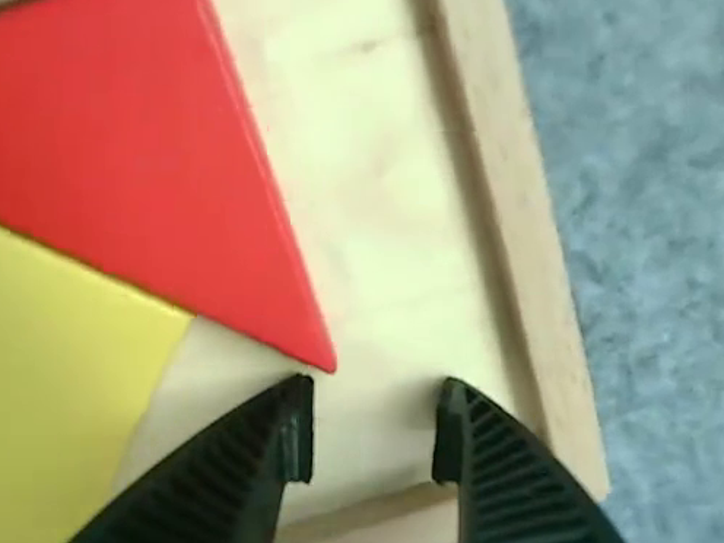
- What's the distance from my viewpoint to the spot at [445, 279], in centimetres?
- 12.0 cm
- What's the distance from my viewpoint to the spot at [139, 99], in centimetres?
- 10.1 cm
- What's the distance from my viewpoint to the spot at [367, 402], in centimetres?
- 12.5 cm
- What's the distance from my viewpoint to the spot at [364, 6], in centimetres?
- 10.7 cm
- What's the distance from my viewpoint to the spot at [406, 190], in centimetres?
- 11.5 cm
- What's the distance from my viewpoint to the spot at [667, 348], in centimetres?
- 12.6 cm
